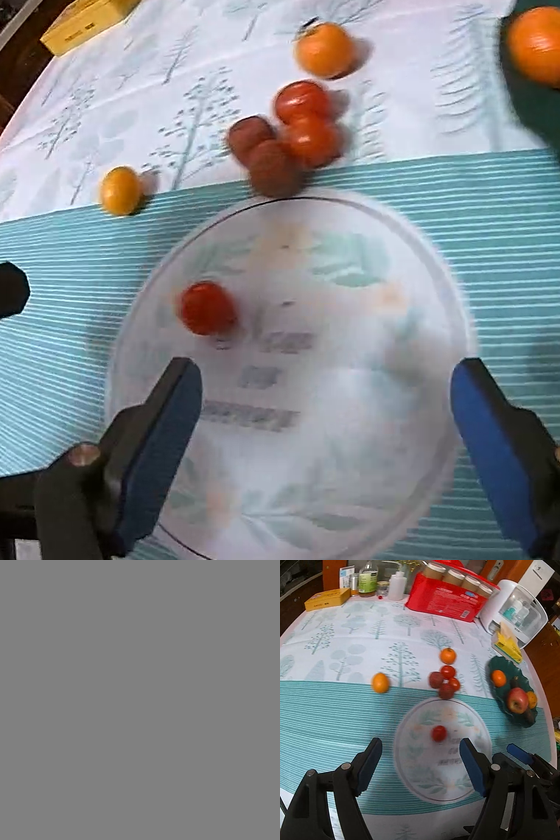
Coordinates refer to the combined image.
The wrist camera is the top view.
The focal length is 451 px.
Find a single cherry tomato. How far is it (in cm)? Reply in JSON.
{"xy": [206, 308], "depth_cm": 21.1}
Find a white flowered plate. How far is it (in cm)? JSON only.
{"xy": [324, 446], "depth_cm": 17.7}
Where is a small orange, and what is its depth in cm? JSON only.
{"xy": [120, 190], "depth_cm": 28.3}
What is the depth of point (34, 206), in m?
0.38
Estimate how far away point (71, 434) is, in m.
0.23
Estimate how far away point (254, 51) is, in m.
0.35
